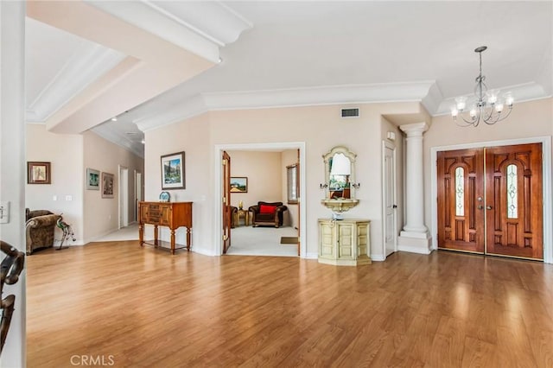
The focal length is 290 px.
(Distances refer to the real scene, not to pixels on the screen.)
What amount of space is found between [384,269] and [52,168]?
6.97 metres

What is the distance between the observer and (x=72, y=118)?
5.07 metres

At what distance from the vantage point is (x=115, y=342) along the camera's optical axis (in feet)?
7.29

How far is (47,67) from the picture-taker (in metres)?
3.93

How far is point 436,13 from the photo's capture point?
108 inches

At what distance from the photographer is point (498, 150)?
504cm

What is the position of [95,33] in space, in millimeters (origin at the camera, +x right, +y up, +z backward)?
(-1520, 1266, -2393)

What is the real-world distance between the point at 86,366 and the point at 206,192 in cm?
351

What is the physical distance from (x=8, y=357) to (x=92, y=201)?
19.9 ft

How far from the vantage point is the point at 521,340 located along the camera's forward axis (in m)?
2.22

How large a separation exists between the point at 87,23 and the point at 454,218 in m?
6.19

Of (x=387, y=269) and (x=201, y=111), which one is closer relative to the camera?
(x=387, y=269)

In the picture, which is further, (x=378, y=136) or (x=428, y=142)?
(x=428, y=142)

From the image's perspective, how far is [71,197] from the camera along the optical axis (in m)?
6.32

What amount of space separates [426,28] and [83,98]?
482 cm

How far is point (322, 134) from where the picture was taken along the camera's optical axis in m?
4.89

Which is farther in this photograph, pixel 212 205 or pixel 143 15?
pixel 212 205

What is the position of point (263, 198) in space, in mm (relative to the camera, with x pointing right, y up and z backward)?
(-466, -496, -9914)

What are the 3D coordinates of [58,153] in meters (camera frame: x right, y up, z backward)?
(-4.80, 0.67, -6.27)

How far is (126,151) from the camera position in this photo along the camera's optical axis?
895 cm

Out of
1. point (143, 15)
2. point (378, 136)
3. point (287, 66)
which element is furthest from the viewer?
point (378, 136)

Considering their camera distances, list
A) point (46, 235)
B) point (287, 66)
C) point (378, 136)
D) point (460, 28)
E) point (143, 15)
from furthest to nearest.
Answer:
point (46, 235), point (378, 136), point (287, 66), point (460, 28), point (143, 15)

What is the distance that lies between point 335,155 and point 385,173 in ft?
3.26
